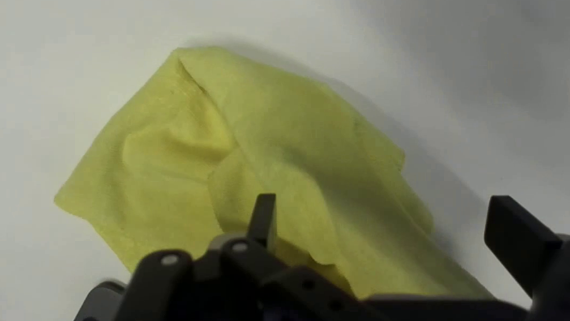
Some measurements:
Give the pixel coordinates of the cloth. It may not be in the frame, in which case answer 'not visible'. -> (296,129)
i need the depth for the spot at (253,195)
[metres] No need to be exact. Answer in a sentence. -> The spot at (253,195) appears at a camera distance of 0.23 m.
